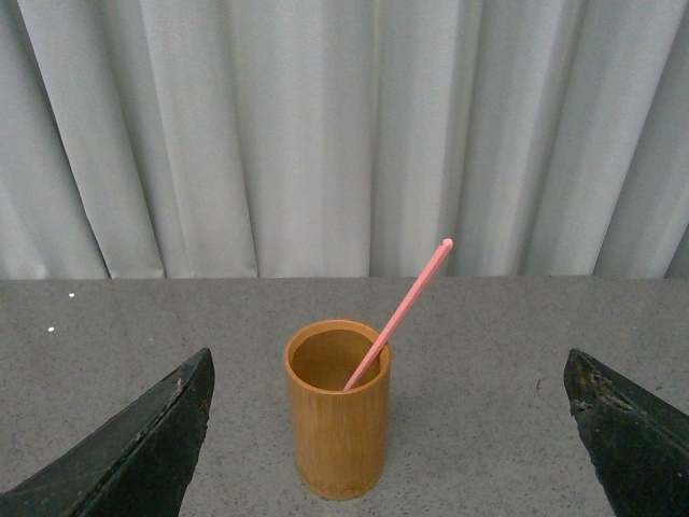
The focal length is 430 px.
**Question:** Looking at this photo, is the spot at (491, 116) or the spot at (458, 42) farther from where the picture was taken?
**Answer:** the spot at (491, 116)

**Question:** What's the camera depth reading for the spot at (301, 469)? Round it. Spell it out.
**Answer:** thirty-six centimetres

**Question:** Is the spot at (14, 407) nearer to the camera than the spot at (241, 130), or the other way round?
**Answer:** the spot at (14, 407)

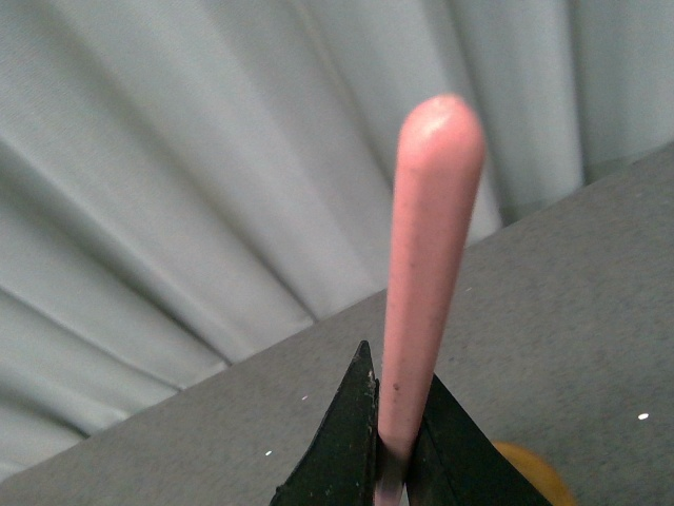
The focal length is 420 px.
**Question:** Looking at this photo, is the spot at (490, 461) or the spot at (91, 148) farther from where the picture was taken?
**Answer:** the spot at (91, 148)

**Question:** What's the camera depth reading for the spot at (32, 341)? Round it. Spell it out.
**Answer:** forty-eight centimetres

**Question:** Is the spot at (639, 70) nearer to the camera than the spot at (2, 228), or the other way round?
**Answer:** the spot at (2, 228)

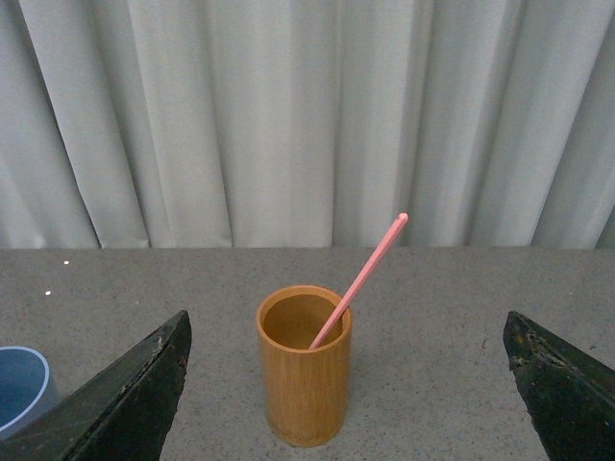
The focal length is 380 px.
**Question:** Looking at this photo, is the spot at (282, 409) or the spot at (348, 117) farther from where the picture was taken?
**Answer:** the spot at (348, 117)

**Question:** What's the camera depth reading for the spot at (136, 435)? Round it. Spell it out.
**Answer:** seven centimetres

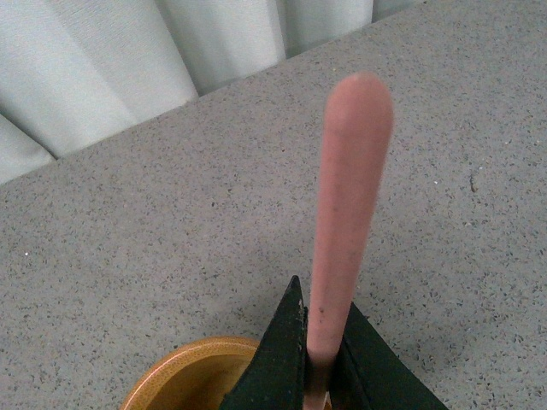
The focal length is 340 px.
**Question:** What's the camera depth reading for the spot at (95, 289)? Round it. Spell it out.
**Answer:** twenty-eight centimetres

